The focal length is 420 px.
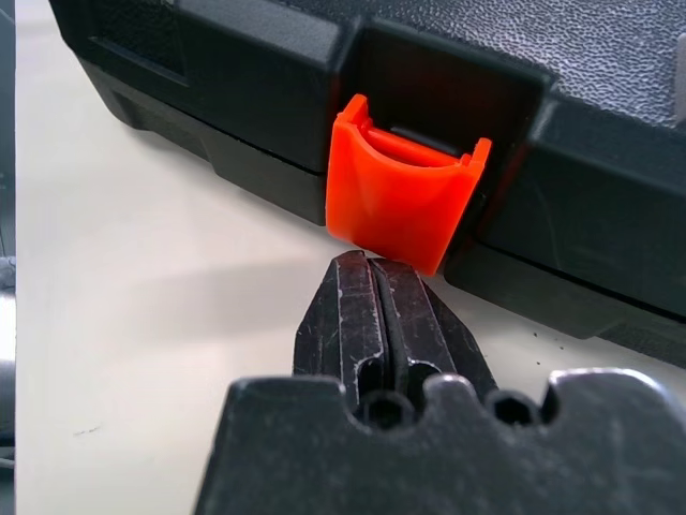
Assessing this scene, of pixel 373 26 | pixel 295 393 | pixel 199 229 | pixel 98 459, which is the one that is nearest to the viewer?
pixel 295 393

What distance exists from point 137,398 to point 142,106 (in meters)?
0.086

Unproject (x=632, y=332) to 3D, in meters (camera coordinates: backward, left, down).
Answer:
(-0.098, -0.070, 0.018)

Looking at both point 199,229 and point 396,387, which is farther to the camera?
point 199,229

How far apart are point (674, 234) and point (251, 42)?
8.5cm

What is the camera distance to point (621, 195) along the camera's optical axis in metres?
0.072

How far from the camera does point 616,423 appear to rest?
4.8 centimetres

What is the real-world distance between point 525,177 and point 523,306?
0.143ft

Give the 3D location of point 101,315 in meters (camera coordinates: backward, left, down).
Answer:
(-0.121, 0.068, 0.018)

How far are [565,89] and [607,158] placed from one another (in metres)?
0.014

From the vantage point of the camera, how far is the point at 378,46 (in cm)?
8.0

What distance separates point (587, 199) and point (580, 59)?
0.084 ft

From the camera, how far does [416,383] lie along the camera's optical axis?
0.063m

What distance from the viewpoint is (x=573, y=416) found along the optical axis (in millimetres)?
49

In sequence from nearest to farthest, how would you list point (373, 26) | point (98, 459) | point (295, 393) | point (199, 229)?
point (295, 393)
point (373, 26)
point (98, 459)
point (199, 229)

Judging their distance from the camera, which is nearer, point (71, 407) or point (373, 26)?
point (373, 26)

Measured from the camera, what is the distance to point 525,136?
0.073 metres

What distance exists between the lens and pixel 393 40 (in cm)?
7.7

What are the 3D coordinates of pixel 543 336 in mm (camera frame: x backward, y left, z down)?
(-119, -59, 23)

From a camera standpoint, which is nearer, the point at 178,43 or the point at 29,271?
the point at 178,43

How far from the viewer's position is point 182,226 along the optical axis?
0.137 meters

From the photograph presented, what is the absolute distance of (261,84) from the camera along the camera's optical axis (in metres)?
0.088

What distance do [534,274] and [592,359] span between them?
4.4 centimetres
